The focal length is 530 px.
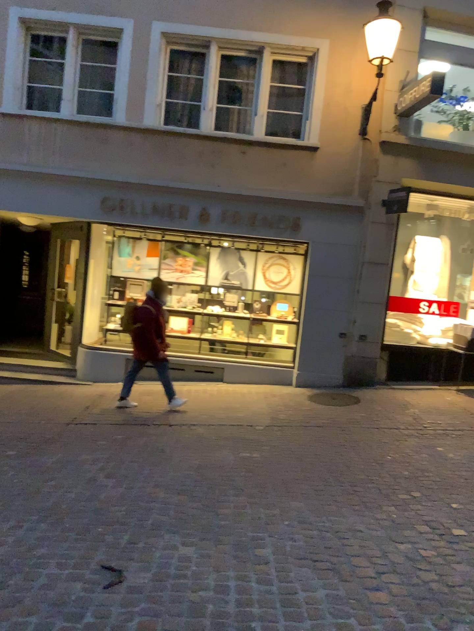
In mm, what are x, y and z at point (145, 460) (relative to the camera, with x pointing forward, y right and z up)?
(4516, -777, -1312)

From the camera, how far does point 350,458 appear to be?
4723 millimetres

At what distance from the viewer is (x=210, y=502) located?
11.9 ft

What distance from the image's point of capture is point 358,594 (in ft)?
8.28

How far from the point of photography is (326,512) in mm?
3498

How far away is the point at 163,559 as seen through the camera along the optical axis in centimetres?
279

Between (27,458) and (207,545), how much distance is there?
2.26m

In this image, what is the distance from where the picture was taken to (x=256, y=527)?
3.23 m

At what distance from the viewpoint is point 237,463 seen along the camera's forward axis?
14.9 ft

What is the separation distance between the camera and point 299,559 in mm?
2834

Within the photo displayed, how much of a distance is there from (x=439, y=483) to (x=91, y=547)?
2.69 m

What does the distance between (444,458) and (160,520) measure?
280 centimetres

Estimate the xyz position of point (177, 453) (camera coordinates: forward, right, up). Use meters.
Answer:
(4.79, -0.53, -1.32)

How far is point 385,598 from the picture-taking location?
97.8 inches

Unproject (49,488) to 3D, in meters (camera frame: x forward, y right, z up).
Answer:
(3.81, -1.35, -1.30)
